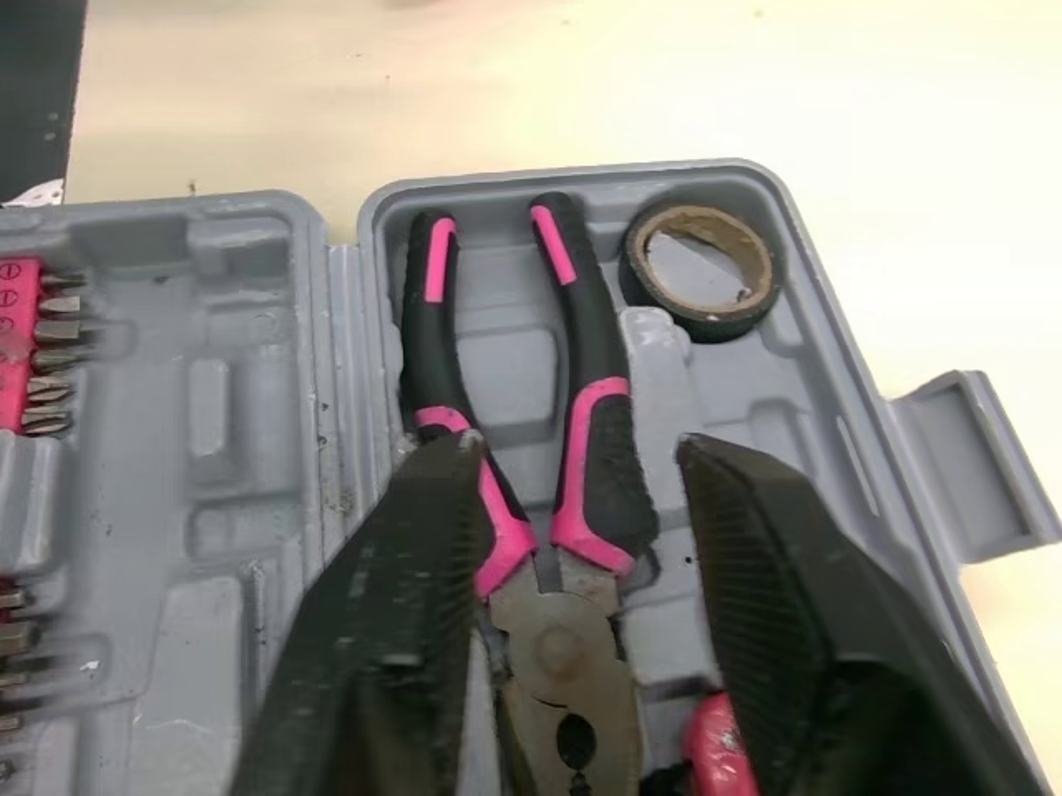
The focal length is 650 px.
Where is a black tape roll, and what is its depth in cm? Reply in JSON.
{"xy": [709, 322], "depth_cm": 16.3}
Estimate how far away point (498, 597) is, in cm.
13.1
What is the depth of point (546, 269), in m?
0.167
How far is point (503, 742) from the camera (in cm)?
12.2
